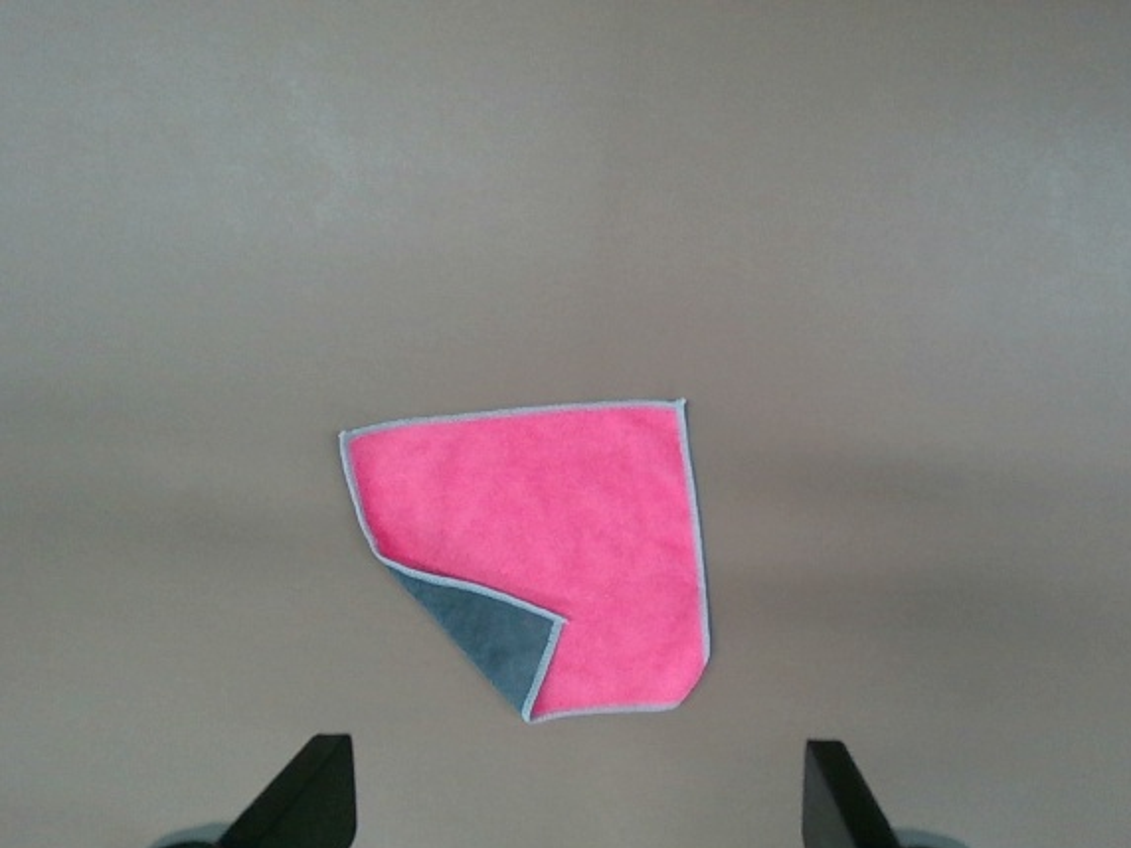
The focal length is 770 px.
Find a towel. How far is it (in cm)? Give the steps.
Position in the image: (544, 554)
Endpoints: (513, 411), (542, 720)
Size in the image = √((542 - 513)² + (720 - 411)²) = 310 px
Physical size ≈ 23.8 cm
Depth = focal length · physical size / size in the image = 770 · 23.8 / 310 = 59.1 cm
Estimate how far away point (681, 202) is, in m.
0.497
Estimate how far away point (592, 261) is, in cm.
50.6
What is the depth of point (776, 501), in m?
0.546
